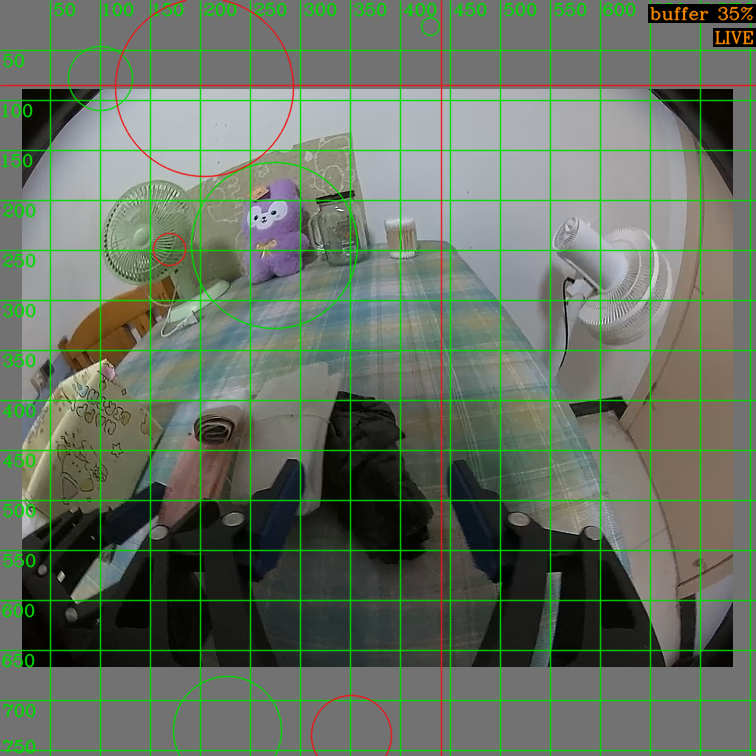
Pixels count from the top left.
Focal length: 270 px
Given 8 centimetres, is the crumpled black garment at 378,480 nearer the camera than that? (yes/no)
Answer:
No.
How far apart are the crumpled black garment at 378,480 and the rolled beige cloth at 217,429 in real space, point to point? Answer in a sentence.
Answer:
The actual distance between the crumpled black garment at 378,480 and the rolled beige cloth at 217,429 is close to 9.6 centimetres.
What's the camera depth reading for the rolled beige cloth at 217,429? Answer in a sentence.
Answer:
Relative to the camera, the rolled beige cloth at 217,429 sits at a depth of 13.9 centimetres.
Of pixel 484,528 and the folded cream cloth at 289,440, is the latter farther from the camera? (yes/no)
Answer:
Yes.
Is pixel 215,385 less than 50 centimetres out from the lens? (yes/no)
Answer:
Yes.
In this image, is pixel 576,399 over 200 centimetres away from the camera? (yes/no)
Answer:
No.
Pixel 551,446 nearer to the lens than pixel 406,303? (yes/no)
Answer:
Yes.
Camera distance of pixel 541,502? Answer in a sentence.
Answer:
Seen from the camera, pixel 541,502 lies at a depth of 12.6 centimetres.
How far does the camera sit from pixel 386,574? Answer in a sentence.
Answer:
The estimated depth of pixel 386,574 from the camera is 11.7 centimetres.
